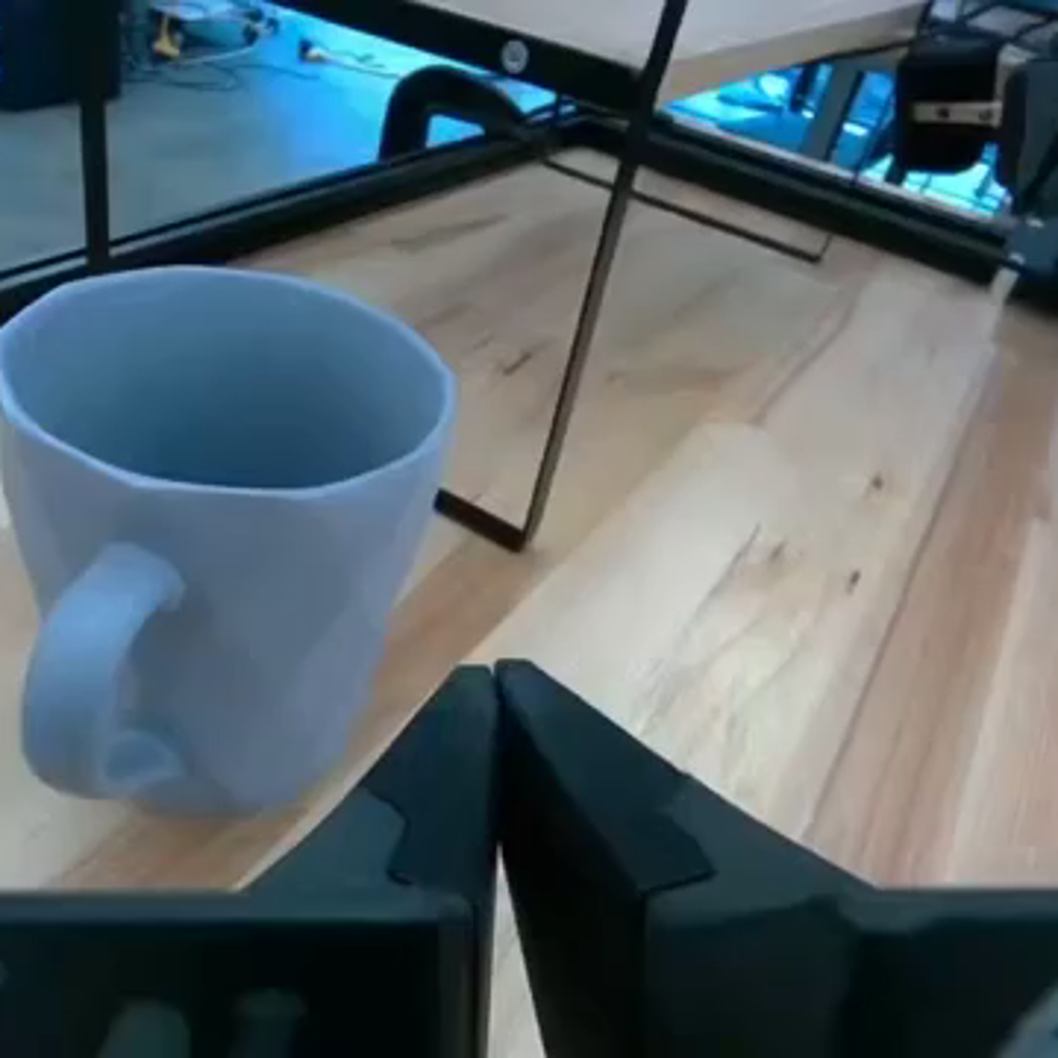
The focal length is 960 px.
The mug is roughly 7.1 centimeters across.
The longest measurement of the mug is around 11.9 centimeters.
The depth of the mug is 22.2 centimeters.
